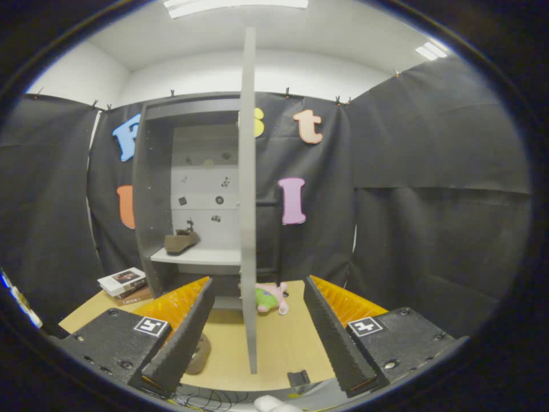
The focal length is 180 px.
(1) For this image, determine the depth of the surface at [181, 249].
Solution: 59.5 cm.
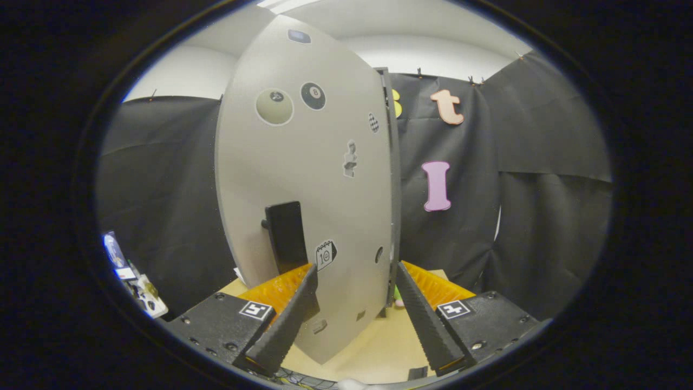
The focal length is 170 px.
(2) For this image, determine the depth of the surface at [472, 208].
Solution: 82.4 cm.
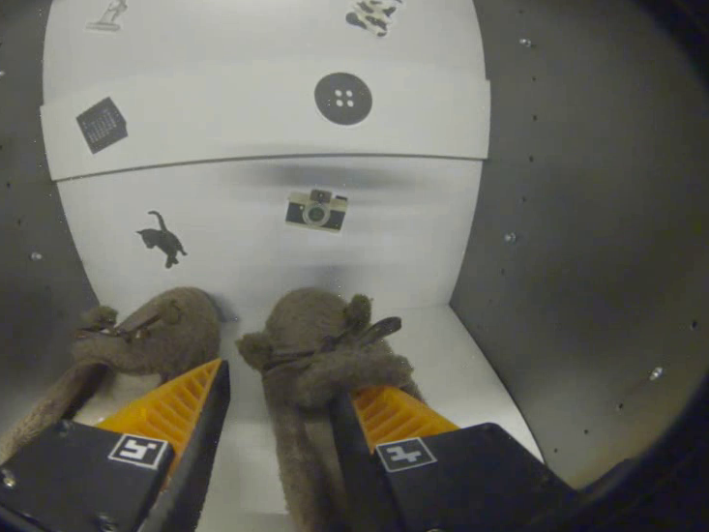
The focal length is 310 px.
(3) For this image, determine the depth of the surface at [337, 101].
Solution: 17.1 cm.
